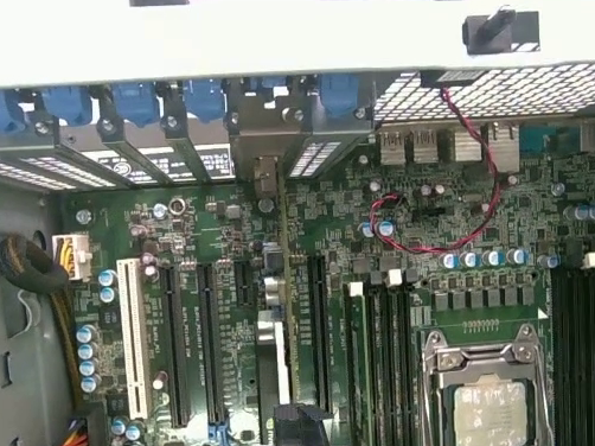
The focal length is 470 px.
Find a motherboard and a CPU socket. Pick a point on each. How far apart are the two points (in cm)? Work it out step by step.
Motherboard: pixel (231, 303), depth ≈ 26.2 cm
CPU socket: pixel (486, 424), depth ≈ 26.8 cm
Offset in the image plane ≈ 16.3 cm
Depth offset = 26.8 - 26.2 = 0.6 cm
Distance = √(offset in the image plane² + depth offset²) = √(16.3² + 0.6²) = 16.3 cm
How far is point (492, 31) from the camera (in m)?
0.11
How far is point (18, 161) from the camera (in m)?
0.16
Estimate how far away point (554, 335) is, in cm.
27.3
